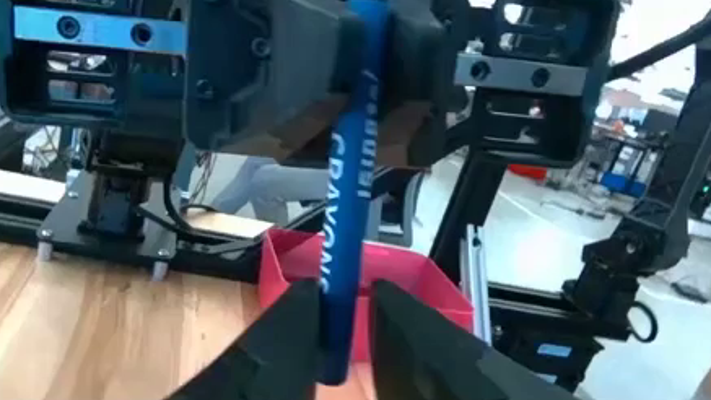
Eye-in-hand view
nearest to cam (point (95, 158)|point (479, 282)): Point (95, 158).
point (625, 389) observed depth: 2.527 metres.
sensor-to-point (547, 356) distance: 0.674 metres.
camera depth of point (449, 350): 0.074 metres.
